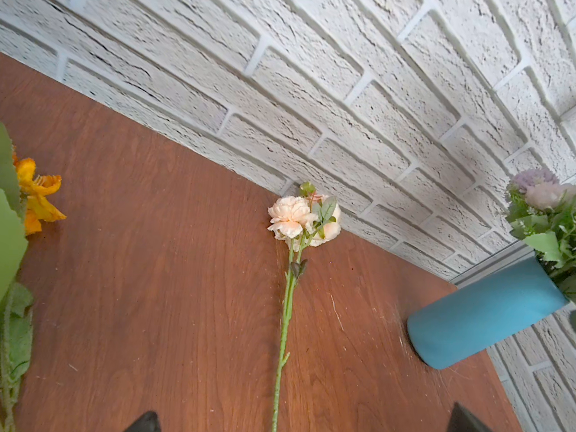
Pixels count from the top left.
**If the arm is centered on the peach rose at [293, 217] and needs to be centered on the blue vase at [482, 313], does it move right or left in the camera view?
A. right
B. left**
A

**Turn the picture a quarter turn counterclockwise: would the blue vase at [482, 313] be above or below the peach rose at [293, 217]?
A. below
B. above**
B

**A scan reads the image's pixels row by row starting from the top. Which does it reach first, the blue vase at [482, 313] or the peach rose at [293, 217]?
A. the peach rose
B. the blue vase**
A

